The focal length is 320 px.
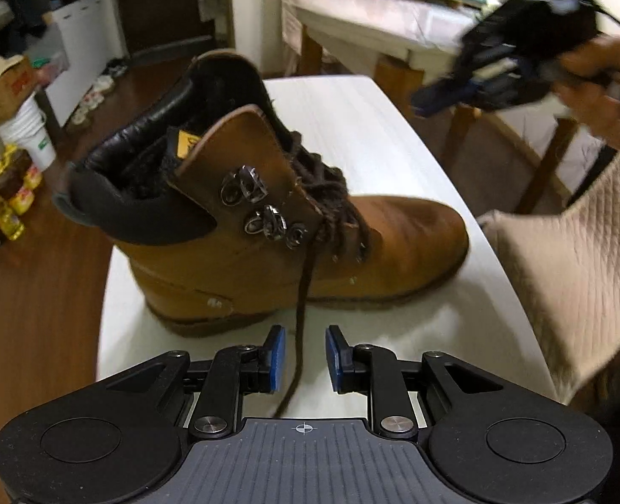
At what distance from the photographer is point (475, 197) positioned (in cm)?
133.8

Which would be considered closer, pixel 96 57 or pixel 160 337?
pixel 160 337

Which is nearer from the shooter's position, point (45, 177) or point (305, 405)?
point (305, 405)

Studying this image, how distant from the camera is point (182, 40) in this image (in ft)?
8.31

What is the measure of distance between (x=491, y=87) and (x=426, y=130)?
65.89 inches

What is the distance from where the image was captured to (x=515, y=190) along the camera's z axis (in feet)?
4.62

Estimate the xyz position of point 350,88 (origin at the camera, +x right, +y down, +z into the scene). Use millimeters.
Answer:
(69, -274, 477)

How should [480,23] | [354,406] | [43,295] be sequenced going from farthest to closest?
[43,295] > [354,406] > [480,23]

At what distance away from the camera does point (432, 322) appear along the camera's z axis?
24.5cm

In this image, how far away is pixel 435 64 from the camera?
52.5 cm

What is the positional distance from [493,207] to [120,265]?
4.882 feet

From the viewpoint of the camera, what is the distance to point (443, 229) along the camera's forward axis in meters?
0.23

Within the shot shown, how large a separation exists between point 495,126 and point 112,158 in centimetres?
228.9

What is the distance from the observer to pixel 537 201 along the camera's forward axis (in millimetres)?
1147

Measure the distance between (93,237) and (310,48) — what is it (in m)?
1.16

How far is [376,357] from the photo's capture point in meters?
0.09

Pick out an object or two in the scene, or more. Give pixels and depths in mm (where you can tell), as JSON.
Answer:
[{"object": "white table", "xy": [371, 116], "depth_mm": 424}, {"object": "lowest hook", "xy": [267, 224]}]

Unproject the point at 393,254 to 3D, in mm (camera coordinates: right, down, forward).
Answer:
(56, 2, 208)
